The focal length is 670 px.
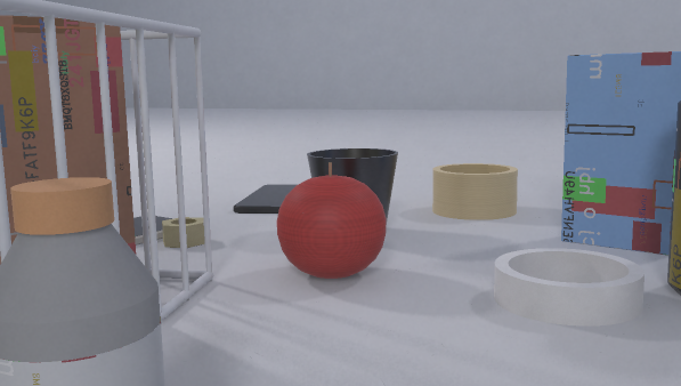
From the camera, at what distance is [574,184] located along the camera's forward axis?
1.959 feet

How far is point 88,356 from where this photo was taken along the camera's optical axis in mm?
200

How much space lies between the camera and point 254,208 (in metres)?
0.763

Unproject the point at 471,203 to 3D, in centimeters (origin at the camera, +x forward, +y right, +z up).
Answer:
(70.7, 13.7, -1.1)

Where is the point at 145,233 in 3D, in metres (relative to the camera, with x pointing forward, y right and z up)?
(0.513, -0.149, -0.031)

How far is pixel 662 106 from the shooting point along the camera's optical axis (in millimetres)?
544

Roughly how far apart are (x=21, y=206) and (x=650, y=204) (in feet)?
1.650

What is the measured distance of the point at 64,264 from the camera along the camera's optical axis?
20.2cm

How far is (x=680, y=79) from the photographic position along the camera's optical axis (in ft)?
1.749

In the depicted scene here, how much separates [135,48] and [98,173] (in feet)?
0.423

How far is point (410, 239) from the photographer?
63.1 cm

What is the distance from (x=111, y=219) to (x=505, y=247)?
1.441 ft

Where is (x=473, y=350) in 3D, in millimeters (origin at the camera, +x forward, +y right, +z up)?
(375, 74, -87)

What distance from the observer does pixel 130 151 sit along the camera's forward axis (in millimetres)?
1476

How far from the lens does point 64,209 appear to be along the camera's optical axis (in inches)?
7.99
